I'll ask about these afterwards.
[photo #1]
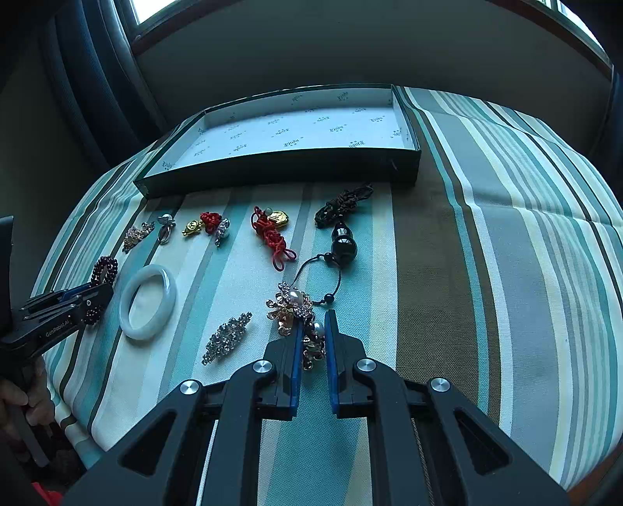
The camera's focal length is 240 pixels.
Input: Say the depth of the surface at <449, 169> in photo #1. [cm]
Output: around 19.6 cm
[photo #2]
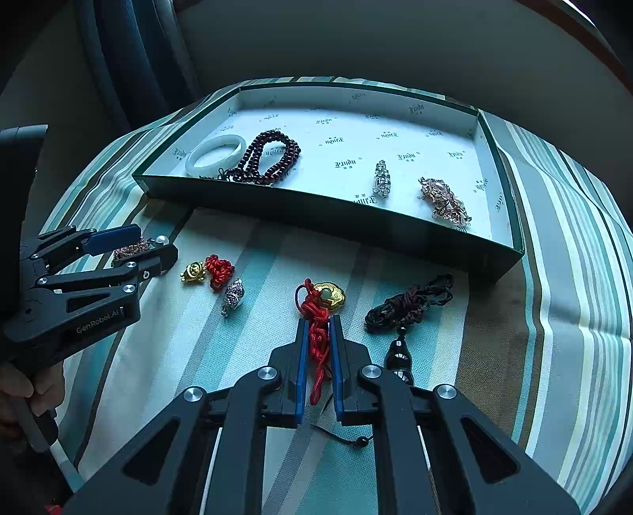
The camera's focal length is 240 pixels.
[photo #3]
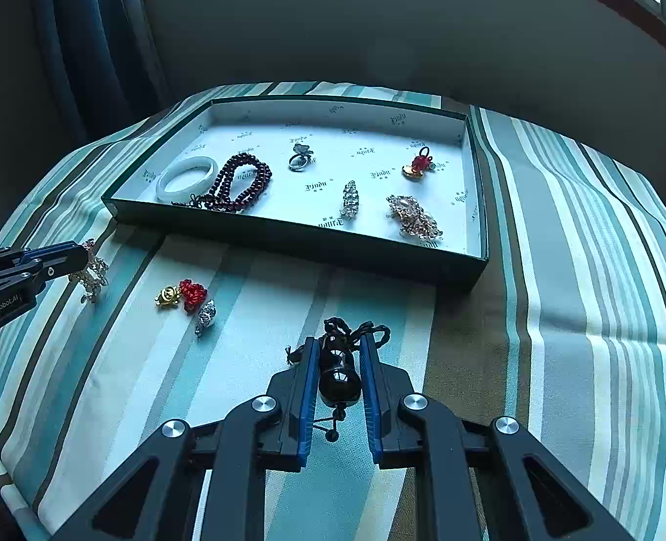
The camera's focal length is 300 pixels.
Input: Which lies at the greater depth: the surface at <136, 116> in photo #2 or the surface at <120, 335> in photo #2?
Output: the surface at <136, 116> in photo #2
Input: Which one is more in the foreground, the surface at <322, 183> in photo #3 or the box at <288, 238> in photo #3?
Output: the box at <288, 238> in photo #3
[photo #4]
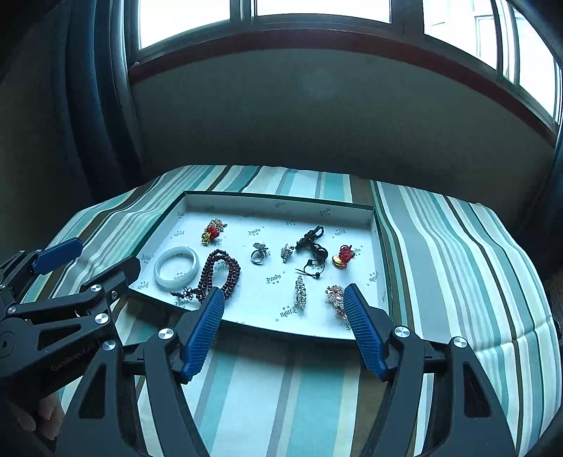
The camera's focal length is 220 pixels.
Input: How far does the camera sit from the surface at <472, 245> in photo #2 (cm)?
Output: around 11.5 cm
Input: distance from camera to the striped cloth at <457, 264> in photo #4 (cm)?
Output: around 26.4 cm
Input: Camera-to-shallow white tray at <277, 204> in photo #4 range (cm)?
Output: around 34.4 cm
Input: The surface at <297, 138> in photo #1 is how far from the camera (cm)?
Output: around 26.6 cm
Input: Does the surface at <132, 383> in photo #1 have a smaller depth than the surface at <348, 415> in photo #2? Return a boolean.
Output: false
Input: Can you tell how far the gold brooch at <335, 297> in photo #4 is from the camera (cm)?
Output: around 23.0 cm
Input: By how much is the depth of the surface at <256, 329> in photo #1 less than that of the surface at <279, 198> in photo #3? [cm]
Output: 10.5 cm
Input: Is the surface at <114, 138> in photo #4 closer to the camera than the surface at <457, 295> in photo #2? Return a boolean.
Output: false
